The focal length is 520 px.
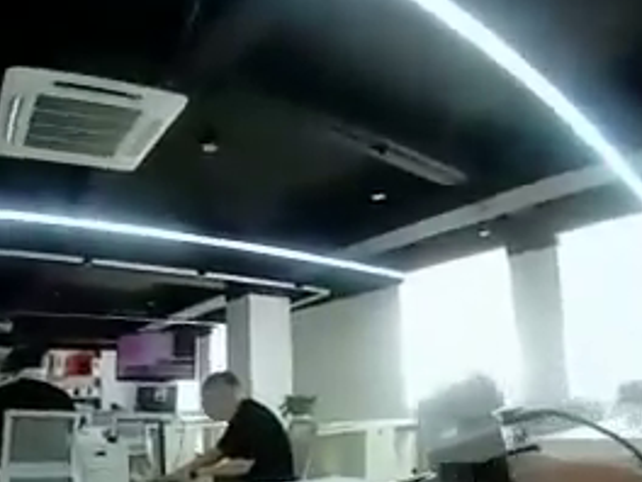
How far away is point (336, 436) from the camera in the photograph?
439.0cm

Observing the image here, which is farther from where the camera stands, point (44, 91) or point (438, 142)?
point (438, 142)

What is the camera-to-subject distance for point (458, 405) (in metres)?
0.386

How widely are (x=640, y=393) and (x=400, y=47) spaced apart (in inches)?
97.53

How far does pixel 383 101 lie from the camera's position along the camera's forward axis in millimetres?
3270

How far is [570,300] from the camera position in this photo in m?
4.571

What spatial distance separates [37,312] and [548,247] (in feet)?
18.477

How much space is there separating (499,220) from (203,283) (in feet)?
10.744

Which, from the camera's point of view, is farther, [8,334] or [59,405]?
[8,334]

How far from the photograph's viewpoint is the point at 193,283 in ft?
18.197

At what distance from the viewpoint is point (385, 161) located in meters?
4.053

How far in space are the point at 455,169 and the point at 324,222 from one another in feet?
4.745

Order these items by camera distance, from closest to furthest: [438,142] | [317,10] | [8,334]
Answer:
[317,10] → [438,142] → [8,334]

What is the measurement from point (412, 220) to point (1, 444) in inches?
163.37

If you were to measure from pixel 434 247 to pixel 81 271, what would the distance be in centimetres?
381.1

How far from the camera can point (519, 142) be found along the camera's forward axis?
3.822m

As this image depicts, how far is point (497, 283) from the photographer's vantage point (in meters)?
5.128

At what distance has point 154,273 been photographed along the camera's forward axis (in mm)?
5299

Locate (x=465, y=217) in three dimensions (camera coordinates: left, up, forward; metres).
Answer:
(-1.415, 0.260, 4.901)

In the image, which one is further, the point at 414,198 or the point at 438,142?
the point at 414,198

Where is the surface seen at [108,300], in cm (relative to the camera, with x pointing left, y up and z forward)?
(235.7, -61.1, 532.5)

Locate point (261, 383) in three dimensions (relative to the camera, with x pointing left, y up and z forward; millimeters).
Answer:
(639, -1538, 5373)

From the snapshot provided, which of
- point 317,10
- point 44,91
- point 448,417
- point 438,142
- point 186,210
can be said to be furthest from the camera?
point 186,210
